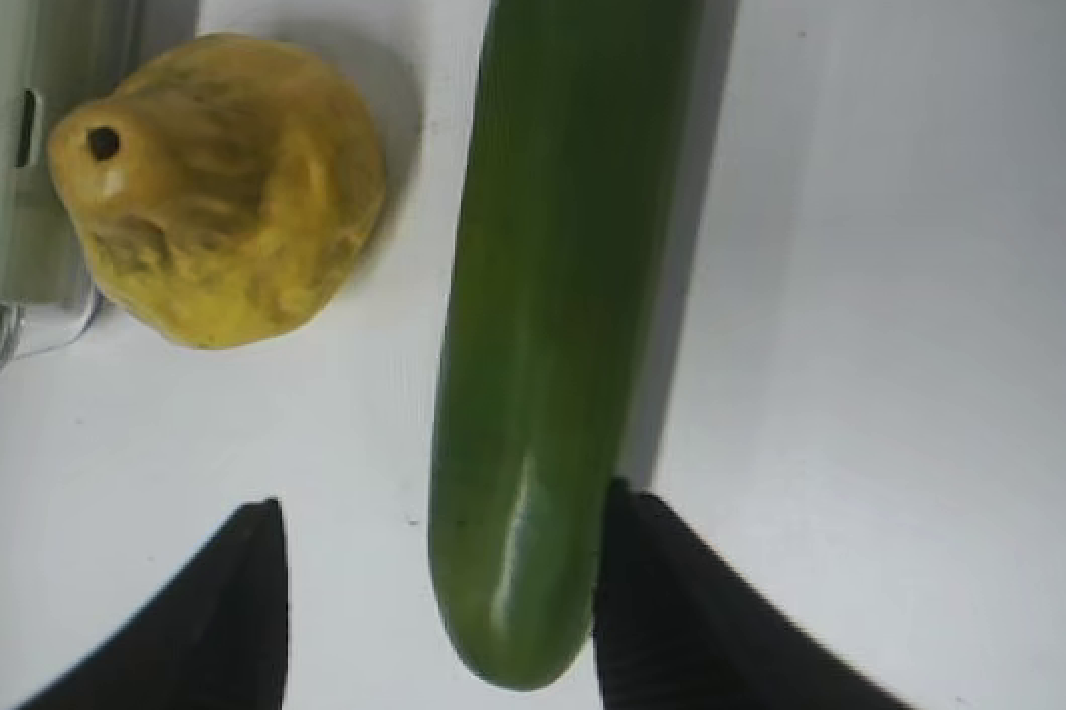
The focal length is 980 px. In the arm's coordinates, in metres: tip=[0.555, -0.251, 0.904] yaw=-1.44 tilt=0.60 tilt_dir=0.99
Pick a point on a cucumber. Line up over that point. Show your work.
Cucumber: at (596, 7)
Going straight down, the gripper lands at: (630, 459)
Gap right in the image ≈ -0.002 m
Gap up in the image ≈ 0.086 m
Image right, in the arm's axes = (cos(yaw), sin(yaw)) = (cos(-1.44), sin(-1.44)) = (0.130, -0.991)
Image up, in the arm's axes = (-sin(yaw), cos(yaw)) = (0.991, 0.130)
Move = gap right × image right + gap up × image up = -0.002 × (0.130, -0.991) + 0.086 × (0.991, 0.130) = (0.085, 0.013) m
New position = tip + move = (0.555, -0.251) + (0.085, 0.013) = (0.640, -0.238) m
Length of the move = √(0.085² + 0.013²) = 0.086 m
Lined up before the move (within 0.02 m)? 0.086 ≥ 0.02, so no
